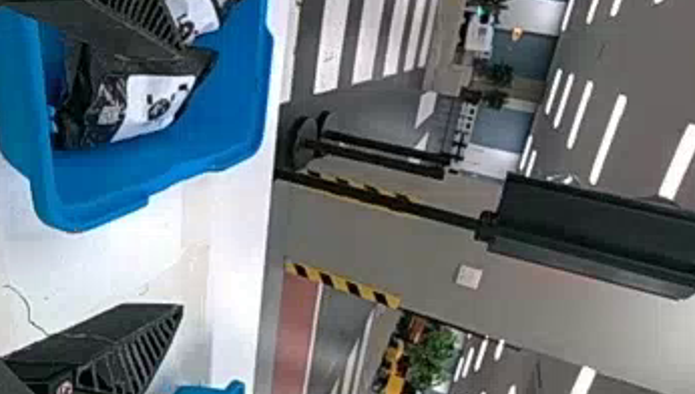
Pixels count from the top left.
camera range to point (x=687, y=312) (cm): 220
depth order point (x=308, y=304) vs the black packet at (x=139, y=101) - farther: point (x=308, y=304)
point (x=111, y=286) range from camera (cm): 40
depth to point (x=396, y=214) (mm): 2587
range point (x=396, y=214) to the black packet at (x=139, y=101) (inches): 92
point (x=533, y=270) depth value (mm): 2405
